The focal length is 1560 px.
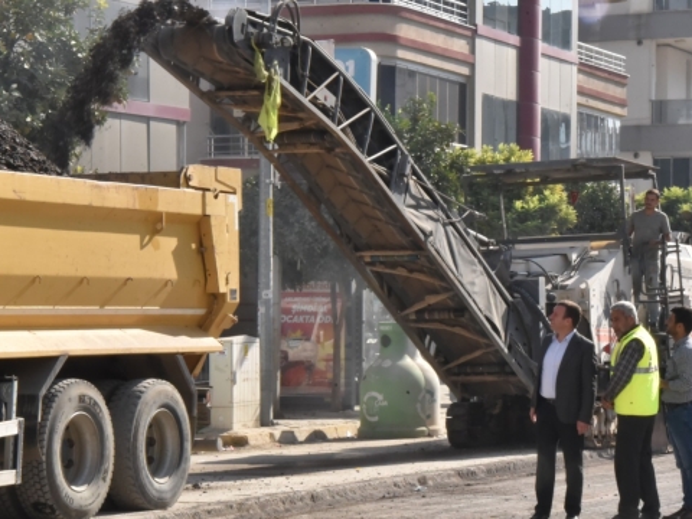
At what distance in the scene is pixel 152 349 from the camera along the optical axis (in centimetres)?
1165

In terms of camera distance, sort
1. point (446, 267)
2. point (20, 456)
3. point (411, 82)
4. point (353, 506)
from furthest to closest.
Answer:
point (411, 82)
point (446, 267)
point (353, 506)
point (20, 456)

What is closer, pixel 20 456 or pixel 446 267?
pixel 20 456

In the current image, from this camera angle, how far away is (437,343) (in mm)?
17316

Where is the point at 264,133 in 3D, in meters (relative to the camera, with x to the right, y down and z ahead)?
(-0.75, -1.16, 14.35)

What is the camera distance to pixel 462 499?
13.3 m

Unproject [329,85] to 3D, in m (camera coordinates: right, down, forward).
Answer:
(-0.16, -1.66, 14.91)

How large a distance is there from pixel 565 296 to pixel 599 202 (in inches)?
436

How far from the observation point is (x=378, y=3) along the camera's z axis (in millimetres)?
30275

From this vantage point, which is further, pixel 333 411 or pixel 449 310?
pixel 333 411

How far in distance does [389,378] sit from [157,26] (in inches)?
280

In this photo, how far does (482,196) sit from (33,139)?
399 inches

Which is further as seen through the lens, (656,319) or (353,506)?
(656,319)

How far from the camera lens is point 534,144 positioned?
36.2 meters

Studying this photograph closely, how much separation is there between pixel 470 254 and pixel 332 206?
167cm

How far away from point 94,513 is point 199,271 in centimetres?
222

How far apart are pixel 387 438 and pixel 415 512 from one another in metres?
7.22

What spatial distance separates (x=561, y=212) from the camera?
2790 cm

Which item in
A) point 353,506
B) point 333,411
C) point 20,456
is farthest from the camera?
point 333,411

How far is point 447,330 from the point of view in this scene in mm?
17017

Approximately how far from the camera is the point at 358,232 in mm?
16047

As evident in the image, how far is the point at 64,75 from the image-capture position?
17.7 m

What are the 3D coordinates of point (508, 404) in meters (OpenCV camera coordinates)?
(1.87, 1.67, 17.90)
